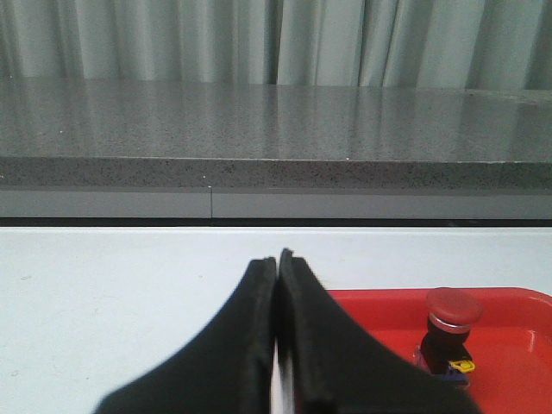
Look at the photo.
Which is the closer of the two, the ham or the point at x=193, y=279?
No ham in this image
Please report the distance between the lens and the point at x=314, y=23. Answer in mm. Number only.
1143
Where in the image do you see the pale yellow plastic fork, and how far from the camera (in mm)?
Can't see any pale yellow plastic fork
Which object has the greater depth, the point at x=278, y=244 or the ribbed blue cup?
Not found
Find the red tray and give the pixel.
x=379, y=311
